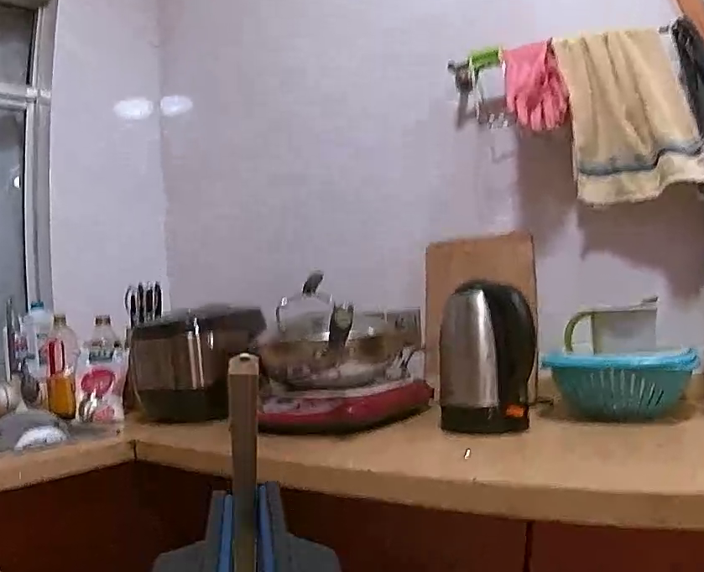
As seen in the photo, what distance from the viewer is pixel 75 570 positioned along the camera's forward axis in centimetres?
71.7

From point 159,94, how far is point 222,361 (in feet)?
4.101

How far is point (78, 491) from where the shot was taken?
76.6cm

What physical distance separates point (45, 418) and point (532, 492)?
918 mm

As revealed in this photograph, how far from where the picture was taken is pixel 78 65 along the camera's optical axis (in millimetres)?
1503

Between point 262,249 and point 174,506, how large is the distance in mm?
833

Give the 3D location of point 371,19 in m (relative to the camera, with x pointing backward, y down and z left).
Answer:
(-1.305, -0.744, -0.088)

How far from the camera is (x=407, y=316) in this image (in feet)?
3.982

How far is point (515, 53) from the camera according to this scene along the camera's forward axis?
100.0 centimetres

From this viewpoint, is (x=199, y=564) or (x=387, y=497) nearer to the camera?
(x=199, y=564)

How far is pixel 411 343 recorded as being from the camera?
118.2 centimetres

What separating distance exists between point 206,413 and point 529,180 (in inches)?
33.88

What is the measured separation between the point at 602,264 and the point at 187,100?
1.427 meters

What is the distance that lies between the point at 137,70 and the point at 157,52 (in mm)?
152

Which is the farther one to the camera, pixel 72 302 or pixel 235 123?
pixel 235 123

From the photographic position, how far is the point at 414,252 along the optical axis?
123.3 cm

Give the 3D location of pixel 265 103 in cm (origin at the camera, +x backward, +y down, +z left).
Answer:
(-149.7, -56.4, 23.9)

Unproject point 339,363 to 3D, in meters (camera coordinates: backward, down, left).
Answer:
(-0.902, 0.136, 0.022)

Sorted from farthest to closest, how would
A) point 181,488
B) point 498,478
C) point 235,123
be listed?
point 235,123
point 181,488
point 498,478

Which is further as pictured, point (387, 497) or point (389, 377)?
point (389, 377)

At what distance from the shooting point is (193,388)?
3.289 feet

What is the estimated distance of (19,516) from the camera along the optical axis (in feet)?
2.156

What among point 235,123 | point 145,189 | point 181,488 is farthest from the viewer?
point 145,189
